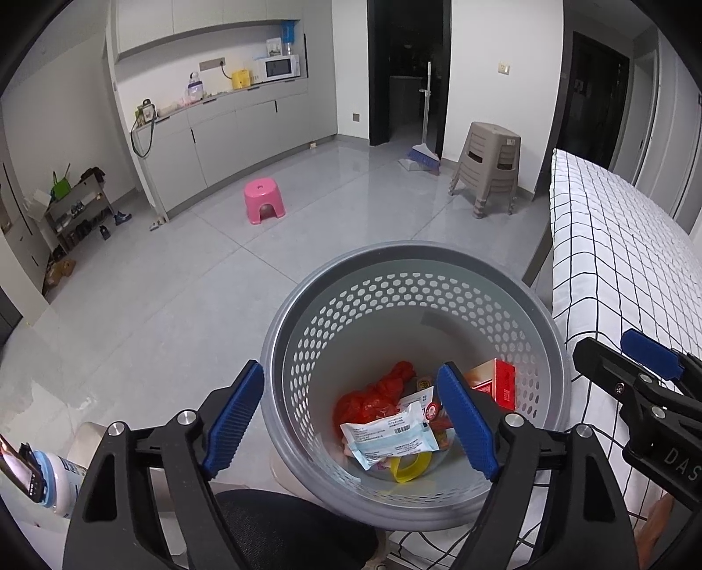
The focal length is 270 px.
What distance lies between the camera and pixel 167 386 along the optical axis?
897 millimetres

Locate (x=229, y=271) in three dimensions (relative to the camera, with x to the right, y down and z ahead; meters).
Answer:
(-0.658, -0.118, 1.336)

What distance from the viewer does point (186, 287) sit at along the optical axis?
1.27m

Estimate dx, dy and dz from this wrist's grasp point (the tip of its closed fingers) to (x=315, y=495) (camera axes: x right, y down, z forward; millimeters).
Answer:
(-23, 94, 5)

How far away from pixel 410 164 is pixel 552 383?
7.405 feet

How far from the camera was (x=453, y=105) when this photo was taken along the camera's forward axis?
1.75 m

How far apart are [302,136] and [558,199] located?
2628mm

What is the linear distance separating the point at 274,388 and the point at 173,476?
0.14m

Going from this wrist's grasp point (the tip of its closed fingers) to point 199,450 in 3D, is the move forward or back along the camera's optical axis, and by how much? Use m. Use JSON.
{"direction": "back", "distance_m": 0.072}

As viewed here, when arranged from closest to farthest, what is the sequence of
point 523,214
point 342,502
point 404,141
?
1. point 342,502
2. point 523,214
3. point 404,141

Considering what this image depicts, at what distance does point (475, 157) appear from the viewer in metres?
1.45

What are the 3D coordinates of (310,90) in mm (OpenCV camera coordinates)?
(-415, -2025, 2100)

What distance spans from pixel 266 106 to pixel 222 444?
2594mm

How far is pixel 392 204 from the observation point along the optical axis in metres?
1.72

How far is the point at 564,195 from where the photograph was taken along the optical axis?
14.96 inches

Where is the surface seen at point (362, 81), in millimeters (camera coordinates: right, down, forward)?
(102, -2139, 2090)

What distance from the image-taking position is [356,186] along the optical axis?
6.277 ft

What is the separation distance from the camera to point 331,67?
81.69 inches

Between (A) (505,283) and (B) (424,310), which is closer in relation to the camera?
(A) (505,283)

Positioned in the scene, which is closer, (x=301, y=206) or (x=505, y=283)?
(x=505, y=283)

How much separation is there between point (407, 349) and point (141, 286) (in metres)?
1.66

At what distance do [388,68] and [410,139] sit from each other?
932 mm

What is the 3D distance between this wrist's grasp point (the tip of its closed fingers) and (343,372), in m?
0.23

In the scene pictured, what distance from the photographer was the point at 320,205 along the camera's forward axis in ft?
5.66

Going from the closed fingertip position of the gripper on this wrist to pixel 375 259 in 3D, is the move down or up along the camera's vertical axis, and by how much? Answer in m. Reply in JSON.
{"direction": "up", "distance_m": 0.071}

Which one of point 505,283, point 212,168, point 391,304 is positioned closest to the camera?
point 505,283

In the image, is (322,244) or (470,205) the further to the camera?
(470,205)
